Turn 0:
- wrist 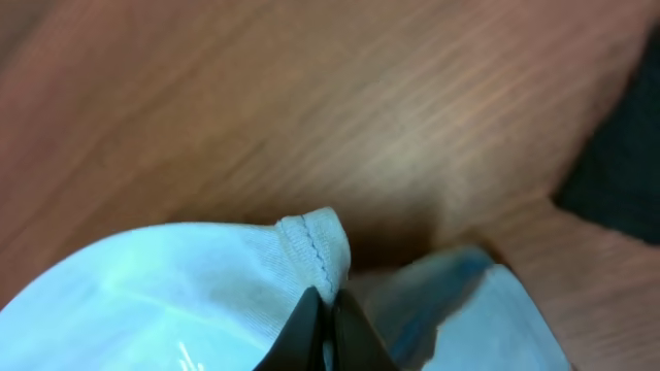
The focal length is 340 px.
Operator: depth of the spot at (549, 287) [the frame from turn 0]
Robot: About 18.7 centimeters.
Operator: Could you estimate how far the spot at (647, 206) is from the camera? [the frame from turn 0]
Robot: About 16.7 centimeters.
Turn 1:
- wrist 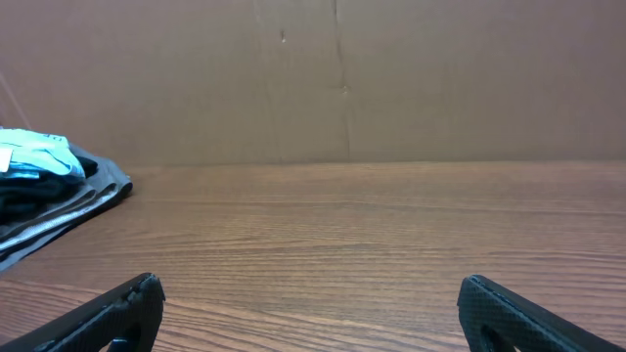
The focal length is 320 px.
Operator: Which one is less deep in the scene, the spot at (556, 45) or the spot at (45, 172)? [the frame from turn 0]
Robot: The spot at (556, 45).
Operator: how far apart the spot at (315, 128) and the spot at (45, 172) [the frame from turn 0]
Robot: About 30.4 centimeters.
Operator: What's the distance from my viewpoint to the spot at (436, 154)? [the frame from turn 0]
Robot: About 20.6 centimeters.
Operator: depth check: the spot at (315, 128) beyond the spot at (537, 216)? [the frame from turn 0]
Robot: Yes.
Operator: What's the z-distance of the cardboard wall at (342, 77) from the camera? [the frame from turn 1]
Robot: About 58.4 centimeters.
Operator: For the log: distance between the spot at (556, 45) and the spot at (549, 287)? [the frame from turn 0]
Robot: About 13.4 centimeters.
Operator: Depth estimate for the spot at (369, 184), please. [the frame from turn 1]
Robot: About 55.1 centimeters.
